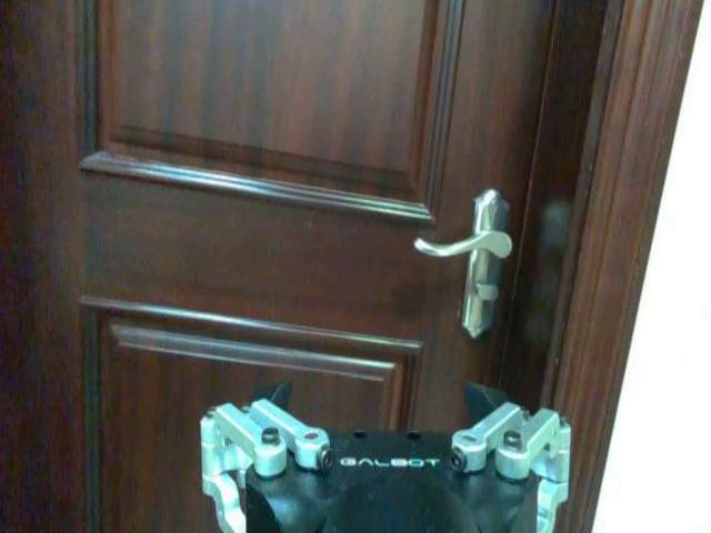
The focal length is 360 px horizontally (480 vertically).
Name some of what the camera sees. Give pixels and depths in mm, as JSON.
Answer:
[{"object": "door", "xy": [266, 200], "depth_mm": 461}]

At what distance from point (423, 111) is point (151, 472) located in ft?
1.733

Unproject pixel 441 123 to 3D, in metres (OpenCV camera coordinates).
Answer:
(0.102, -0.140, 0.461)

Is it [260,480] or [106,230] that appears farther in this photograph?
[106,230]

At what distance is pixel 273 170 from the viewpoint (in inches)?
18.17

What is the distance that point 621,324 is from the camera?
38.2cm

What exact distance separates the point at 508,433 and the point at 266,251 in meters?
0.386

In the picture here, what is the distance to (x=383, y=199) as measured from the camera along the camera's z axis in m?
0.469

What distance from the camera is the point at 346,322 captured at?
48.7 centimetres

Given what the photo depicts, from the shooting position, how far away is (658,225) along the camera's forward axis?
15.41 inches

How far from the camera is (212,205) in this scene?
0.459m

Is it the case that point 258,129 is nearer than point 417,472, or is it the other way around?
point 417,472

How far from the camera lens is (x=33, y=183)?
0.450 meters

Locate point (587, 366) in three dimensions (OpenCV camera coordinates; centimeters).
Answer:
(24.6, 7.9, 39.4)

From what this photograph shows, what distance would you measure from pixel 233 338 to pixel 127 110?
0.249 m

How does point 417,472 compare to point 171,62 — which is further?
point 171,62

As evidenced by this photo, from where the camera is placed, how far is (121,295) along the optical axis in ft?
1.551

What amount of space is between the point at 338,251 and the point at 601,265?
0.976 ft
